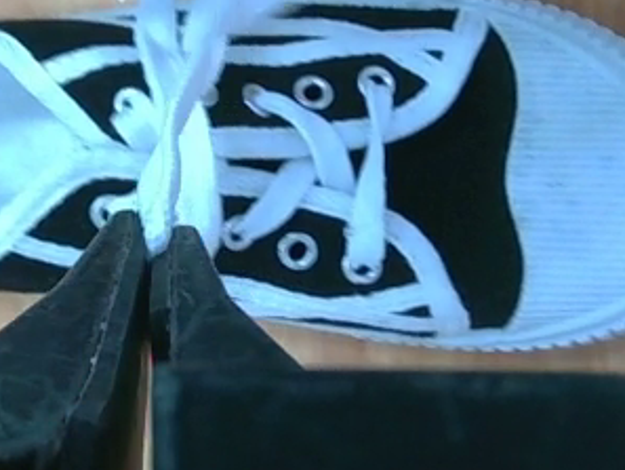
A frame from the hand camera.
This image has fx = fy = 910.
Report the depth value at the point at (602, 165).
21.6 centimetres
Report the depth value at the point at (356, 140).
21.3 centimetres
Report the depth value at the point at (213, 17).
19.8 centimetres
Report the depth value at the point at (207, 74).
18.8 centimetres
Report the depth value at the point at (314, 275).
21.3 centimetres
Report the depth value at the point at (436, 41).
22.0 centimetres
